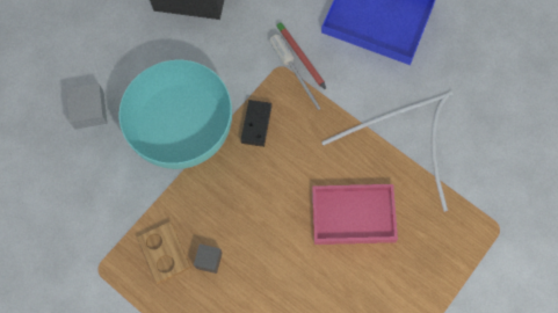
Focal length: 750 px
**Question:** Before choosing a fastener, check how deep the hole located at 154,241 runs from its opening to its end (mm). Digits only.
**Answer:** 10

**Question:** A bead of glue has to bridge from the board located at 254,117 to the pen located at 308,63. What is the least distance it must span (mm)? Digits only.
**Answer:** 72

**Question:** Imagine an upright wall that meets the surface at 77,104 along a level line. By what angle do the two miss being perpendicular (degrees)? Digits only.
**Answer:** 0

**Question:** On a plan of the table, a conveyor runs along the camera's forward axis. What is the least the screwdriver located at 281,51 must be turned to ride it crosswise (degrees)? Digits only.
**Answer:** 61

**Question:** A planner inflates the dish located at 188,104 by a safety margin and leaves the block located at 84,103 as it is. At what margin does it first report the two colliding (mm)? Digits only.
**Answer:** 32

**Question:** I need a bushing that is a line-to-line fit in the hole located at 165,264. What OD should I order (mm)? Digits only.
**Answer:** 23

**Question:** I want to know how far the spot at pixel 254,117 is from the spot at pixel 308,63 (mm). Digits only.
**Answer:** 114

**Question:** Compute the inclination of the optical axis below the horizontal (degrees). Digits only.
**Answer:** 72

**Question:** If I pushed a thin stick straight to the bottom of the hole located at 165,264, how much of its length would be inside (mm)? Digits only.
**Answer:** 9

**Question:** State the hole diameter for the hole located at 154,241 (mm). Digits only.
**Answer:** 21

